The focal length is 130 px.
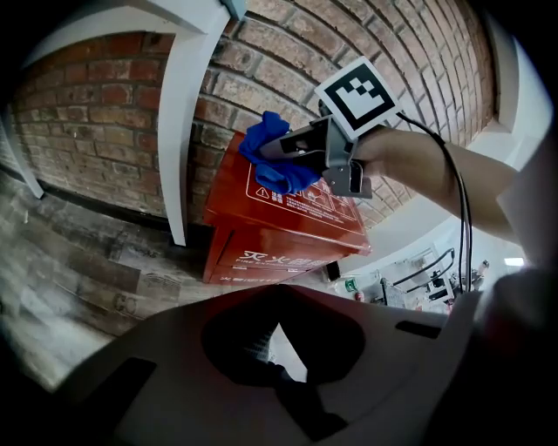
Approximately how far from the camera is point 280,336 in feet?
1.76

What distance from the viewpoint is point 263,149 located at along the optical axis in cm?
17.7

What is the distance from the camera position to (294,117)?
246 millimetres

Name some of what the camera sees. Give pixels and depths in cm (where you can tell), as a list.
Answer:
- red box (261, 229): 16.1 cm
- wood-plank floor (62, 253)
- brick wall (114, 121)
- white pillar (185, 131): 19.2 cm
- cloth (272, 164): 18.7 cm

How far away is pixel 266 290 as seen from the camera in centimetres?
9.4

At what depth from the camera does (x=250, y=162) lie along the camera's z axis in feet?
0.63

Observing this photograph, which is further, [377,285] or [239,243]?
[377,285]

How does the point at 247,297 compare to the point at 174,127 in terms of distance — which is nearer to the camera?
the point at 247,297

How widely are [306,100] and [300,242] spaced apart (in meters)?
0.29

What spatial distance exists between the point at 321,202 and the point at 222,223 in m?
0.19

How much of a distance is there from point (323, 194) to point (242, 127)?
9.30 inches

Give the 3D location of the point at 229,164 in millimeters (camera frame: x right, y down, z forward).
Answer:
(-68, -80, 168)

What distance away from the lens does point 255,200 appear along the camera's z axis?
16.2cm

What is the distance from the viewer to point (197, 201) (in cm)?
42.2

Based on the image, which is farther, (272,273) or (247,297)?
(272,273)

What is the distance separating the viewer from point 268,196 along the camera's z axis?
17.9 centimetres

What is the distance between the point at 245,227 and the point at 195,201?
14.85 inches

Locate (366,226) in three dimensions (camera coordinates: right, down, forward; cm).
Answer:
(52.5, 2.6, 70.3)
